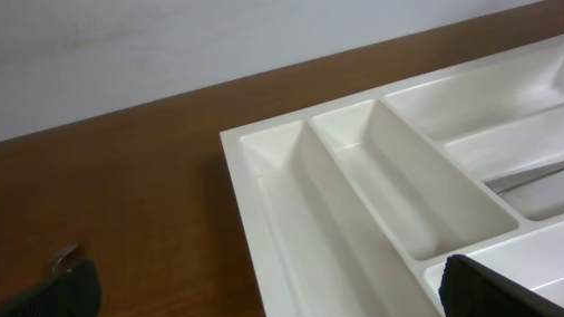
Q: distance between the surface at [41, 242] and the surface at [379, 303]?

13.0 in or so.

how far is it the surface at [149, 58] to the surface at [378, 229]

18.1 in

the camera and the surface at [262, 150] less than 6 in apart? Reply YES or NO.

NO

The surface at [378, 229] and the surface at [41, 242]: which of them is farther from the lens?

I'd go with the surface at [41, 242].

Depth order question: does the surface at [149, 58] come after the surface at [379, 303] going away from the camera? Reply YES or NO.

YES

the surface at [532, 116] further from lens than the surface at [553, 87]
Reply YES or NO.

NO

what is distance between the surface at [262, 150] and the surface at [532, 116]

Roughly 10.0 in in a straight line.

